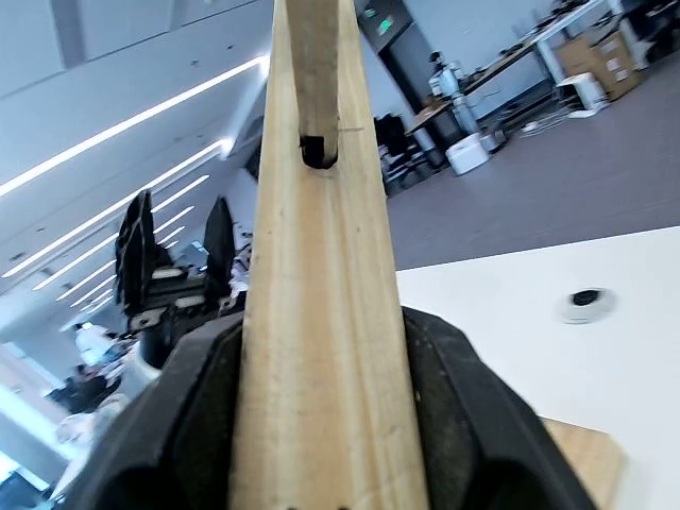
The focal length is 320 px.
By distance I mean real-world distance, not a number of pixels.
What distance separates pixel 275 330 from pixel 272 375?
1.1 centimetres

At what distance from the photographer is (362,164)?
100 mm

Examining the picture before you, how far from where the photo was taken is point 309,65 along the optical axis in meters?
0.072

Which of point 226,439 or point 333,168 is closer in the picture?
point 226,439

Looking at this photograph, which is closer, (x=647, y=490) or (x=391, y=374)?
(x=391, y=374)

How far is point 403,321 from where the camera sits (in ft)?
0.273

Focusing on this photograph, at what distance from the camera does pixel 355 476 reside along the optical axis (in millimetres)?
68

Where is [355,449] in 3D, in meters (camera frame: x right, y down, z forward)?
(0.005, 0.035, 0.069)

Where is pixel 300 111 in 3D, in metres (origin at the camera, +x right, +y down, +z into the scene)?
(-0.009, -0.044, 0.083)

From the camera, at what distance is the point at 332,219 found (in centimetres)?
9.1

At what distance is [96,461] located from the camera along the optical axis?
0.169ft

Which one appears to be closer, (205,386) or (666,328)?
(205,386)

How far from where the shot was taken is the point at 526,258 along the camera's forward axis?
1.568 ft

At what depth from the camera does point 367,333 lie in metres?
0.079

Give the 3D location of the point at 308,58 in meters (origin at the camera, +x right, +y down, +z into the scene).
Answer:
(-0.006, -0.049, 0.071)

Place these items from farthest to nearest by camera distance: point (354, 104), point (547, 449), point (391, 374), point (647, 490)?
point (647, 490) > point (354, 104) > point (391, 374) > point (547, 449)

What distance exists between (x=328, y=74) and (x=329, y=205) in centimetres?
3.1

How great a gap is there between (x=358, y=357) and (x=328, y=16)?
0.072 meters

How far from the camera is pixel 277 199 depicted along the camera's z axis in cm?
9.3

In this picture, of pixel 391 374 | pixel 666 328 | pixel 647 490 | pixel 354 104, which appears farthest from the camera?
pixel 666 328

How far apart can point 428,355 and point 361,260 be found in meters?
0.031

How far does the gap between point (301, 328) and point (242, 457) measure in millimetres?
30
